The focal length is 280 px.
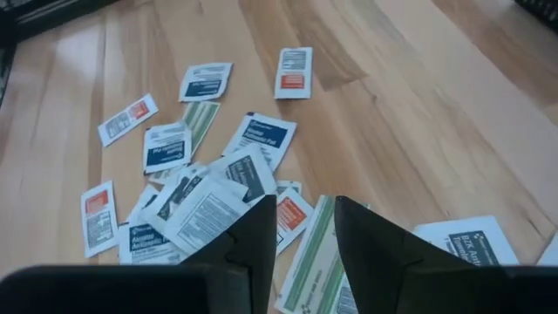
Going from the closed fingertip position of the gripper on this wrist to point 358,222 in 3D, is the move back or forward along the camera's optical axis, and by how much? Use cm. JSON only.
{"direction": "back", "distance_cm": 2.8}

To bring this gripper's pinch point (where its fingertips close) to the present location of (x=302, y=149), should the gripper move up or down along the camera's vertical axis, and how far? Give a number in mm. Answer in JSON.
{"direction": "up", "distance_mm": 25}

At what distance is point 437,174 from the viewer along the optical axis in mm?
197

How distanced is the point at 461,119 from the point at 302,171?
0.13 m

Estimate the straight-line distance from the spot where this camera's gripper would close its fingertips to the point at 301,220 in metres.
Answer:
0.10

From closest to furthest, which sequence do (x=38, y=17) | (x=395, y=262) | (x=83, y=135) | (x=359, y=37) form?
(x=395, y=262)
(x=359, y=37)
(x=83, y=135)
(x=38, y=17)

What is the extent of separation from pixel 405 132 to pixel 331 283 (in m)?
0.12

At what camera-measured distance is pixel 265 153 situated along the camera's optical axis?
23.2 centimetres

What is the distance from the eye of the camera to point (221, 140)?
0.820 feet

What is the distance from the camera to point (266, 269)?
0.08 m

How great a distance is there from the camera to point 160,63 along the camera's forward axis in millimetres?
318

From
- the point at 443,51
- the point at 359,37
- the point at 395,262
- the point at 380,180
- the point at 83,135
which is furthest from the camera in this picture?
the point at 83,135

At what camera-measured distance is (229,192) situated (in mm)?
207

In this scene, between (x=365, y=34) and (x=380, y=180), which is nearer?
(x=380, y=180)

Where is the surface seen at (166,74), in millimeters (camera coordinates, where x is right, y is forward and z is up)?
(-123, 306, 90)

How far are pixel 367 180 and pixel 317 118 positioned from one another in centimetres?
6.8

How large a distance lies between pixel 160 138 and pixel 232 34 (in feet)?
0.46

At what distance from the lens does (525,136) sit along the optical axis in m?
0.20

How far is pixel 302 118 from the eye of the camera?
9.56 inches

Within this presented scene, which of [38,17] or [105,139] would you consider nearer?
[105,139]

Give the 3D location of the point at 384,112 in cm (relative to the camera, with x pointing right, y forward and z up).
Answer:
(8.4, 22.8, 3.6)

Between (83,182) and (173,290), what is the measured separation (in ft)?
0.94

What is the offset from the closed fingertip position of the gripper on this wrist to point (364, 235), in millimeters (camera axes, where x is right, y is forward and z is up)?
(12, -32, -3)

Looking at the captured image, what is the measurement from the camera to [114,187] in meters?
0.25

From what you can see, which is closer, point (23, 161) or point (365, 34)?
point (365, 34)

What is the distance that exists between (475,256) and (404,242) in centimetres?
13.8

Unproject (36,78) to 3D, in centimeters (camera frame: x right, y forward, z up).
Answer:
(-31.1, 35.8, 10.1)
